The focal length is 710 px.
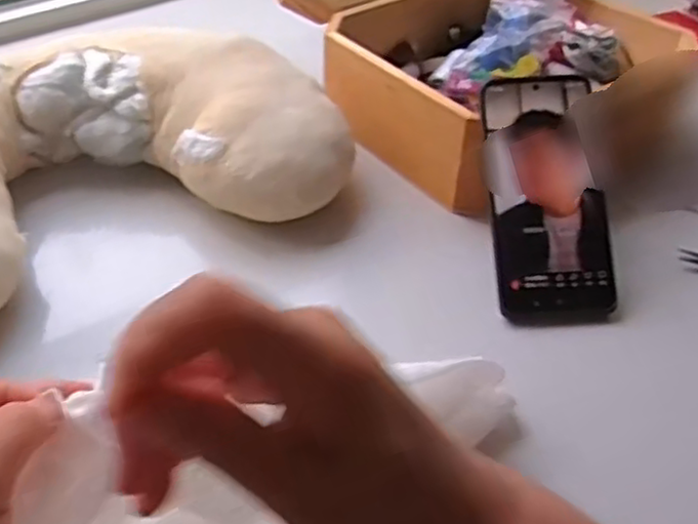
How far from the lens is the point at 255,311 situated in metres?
0.18

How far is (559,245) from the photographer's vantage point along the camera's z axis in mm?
493

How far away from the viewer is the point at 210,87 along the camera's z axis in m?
0.58

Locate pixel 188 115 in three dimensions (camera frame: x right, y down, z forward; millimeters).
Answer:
(-133, -117, 558)

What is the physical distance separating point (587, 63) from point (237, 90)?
0.32 meters

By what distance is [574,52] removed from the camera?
0.67 meters

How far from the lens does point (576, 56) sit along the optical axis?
0.67m

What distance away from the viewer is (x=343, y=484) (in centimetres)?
19.8

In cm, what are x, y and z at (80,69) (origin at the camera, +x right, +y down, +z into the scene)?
(-23.1, -16.3, 57.6)

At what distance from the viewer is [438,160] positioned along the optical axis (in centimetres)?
56.3

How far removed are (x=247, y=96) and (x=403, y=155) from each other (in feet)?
0.44

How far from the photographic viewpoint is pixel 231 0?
35.07 inches

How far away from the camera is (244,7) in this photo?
2.927 ft

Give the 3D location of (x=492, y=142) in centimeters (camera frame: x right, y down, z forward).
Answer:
(9.1, -8.0, 49.7)
